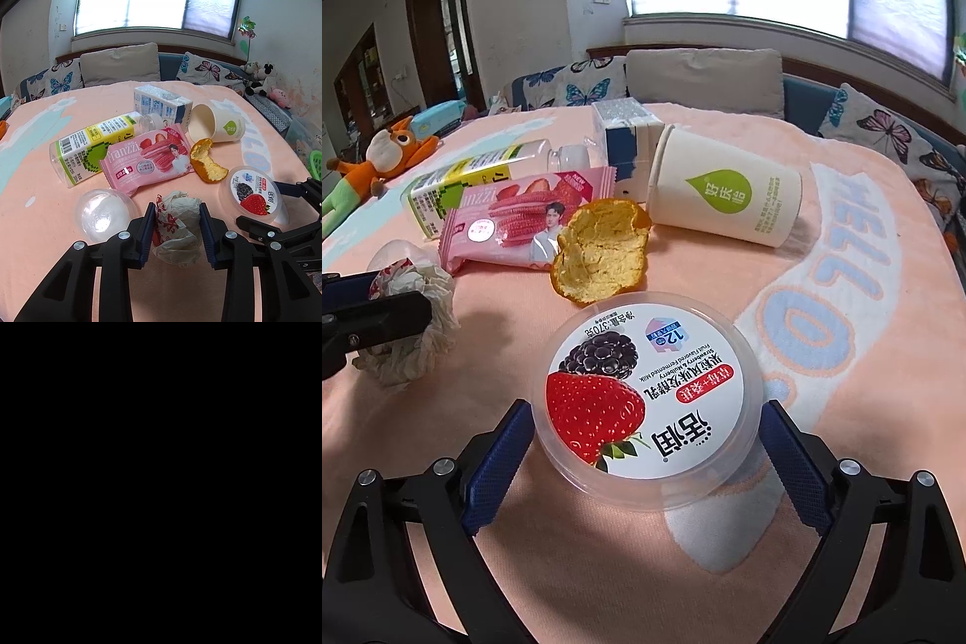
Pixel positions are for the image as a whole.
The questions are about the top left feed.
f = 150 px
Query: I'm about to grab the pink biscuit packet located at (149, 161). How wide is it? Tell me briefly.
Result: About 6.1 cm, judging by the image.
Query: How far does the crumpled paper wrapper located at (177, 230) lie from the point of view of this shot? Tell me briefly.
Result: About 9.6 cm.
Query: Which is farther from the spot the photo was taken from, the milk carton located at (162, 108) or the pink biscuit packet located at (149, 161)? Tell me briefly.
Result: The milk carton.
